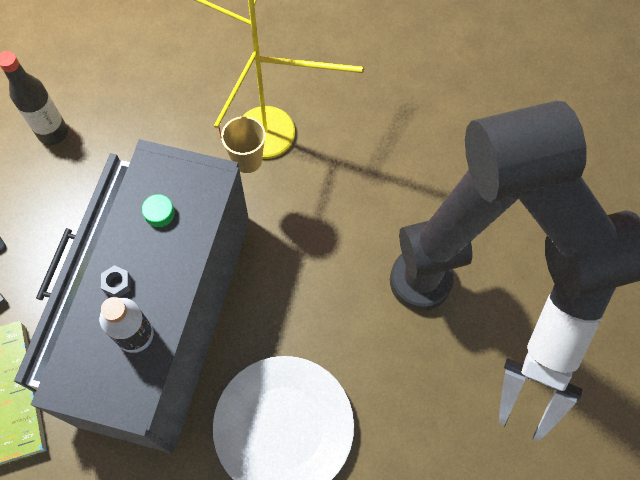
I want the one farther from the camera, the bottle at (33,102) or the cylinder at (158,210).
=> bottle
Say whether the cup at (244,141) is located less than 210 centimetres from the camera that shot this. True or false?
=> true
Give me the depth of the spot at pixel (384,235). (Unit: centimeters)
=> 133.2
